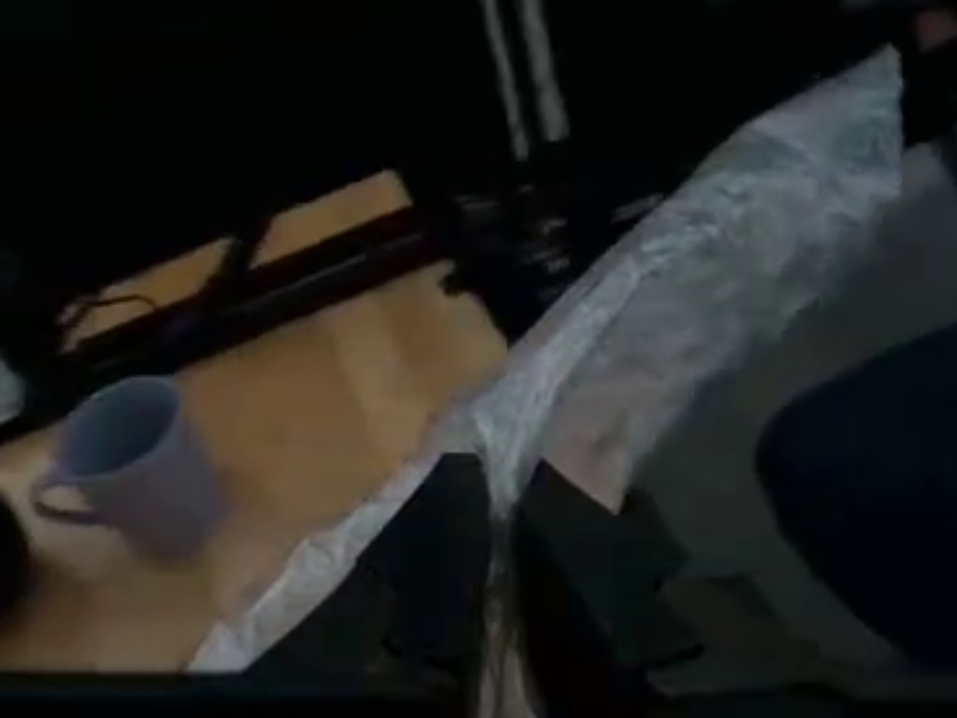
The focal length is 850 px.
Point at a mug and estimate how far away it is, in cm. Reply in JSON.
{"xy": [180, 508], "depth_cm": 54.6}
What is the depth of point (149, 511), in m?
0.532
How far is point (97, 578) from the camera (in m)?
0.580
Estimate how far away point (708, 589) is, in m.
0.068
